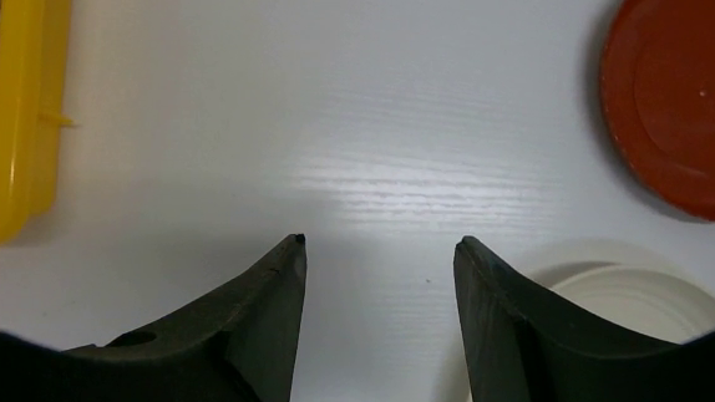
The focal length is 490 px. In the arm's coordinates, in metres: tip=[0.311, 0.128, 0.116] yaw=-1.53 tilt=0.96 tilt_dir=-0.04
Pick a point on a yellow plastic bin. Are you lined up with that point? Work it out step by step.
Yellow plastic bin: pixel (24, 120)
Going straight down, the gripper lands at: (354, 236)
Offset right in the image ~ -0.144 m
Offset up in the image ~ 0.051 m
Image right, in the arm's axes = (cos(yaw), sin(yaw)) = (cos(-1.53), sin(-1.53)) = (0.041, -0.999)
Image up, in the arm's axes = (-sin(yaw), cos(yaw)) = (0.999, 0.041)
Move = offset right * image right + offset up * image up = -0.144 * (0.041, -0.999) + 0.051 * (0.999, 0.041) = (0.045, 0.146) m
Target = tip + move = (0.311, 0.128) + (0.045, 0.146) = (0.356, 0.274) m
Length of the move = sqrt(0.045**2 + 0.146**2) = 0.153 m
Lined up (within 0.02 m)? 0.153 >= 0.02, so no
